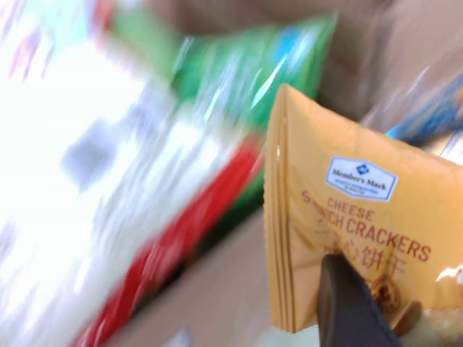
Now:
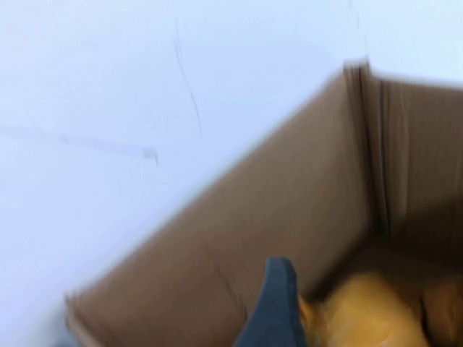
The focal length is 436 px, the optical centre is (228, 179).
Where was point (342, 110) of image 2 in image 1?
out of view
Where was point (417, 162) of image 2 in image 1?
out of view
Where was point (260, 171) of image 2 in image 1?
out of view
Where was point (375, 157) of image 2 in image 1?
out of view
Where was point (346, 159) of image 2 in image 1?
out of view
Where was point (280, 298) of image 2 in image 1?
on the gripper
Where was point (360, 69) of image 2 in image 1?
out of view
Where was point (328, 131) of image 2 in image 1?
out of view
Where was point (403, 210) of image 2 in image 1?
out of view
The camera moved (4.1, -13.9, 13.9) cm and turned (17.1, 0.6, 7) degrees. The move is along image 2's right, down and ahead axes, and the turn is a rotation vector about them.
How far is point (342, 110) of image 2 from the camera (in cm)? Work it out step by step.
In image 1: out of view, so can't triangulate
Depth ≈ 31.3 cm
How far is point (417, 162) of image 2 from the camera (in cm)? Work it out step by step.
In image 1: out of view, so can't triangulate
Depth ≈ 32.2 cm
